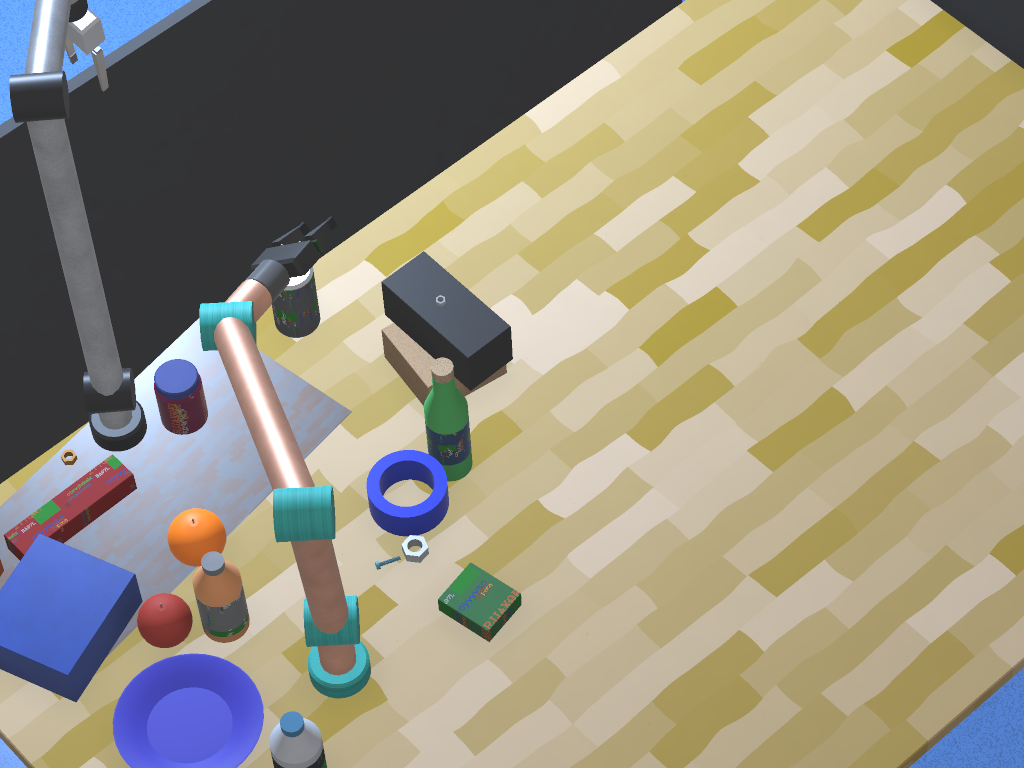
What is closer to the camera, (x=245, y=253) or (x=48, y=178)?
(x=48, y=178)

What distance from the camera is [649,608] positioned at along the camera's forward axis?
13.006 feet

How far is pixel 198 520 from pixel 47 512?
0.221 metres

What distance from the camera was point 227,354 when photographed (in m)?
3.757

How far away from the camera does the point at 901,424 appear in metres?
4.123

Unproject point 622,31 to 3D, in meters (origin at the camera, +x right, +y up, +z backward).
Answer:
(0.192, 0.614, -5.143)

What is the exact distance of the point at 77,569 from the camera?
394.5cm

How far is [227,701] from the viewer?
389.8cm

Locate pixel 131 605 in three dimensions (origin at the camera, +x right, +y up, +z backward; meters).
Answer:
(-0.511, -0.297, -3.965)

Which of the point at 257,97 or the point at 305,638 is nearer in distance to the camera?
the point at 305,638

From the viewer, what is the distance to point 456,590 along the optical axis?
155.77 inches

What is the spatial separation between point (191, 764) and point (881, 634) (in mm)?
927

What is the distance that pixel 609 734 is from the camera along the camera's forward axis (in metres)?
3.856

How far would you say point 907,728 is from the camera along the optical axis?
384.6cm

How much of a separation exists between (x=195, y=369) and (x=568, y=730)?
73.6 centimetres

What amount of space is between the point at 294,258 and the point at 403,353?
30.2 cm

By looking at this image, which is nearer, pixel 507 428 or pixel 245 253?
pixel 507 428
